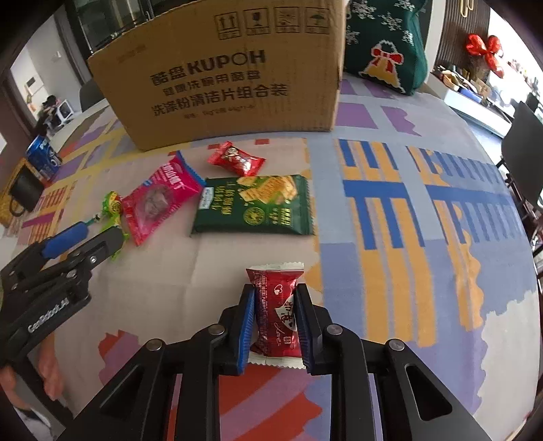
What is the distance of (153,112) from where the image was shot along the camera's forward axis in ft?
0.520

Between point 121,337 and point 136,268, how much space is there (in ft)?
0.198

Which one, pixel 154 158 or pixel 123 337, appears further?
pixel 154 158

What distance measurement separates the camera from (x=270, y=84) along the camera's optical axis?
0.470ft

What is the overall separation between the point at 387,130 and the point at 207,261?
230 millimetres

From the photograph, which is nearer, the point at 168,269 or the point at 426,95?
the point at 168,269

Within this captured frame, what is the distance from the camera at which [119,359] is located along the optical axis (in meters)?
0.109

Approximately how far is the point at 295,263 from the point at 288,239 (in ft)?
0.094

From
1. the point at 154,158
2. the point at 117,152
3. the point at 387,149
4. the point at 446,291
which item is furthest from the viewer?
the point at 117,152

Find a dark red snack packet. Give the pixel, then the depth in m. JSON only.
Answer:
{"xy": [277, 312], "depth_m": 0.106}

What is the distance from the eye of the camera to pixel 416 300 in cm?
11.6

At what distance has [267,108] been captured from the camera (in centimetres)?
16.8

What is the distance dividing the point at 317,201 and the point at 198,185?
9.3 centimetres

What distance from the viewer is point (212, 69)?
0.126 metres

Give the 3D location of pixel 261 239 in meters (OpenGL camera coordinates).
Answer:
(-0.009, -0.004, -0.146)

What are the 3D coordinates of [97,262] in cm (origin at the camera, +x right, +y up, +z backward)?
(-12.2, -2.0, -10.5)

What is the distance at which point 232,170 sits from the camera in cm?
17.1

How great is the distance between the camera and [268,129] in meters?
0.192
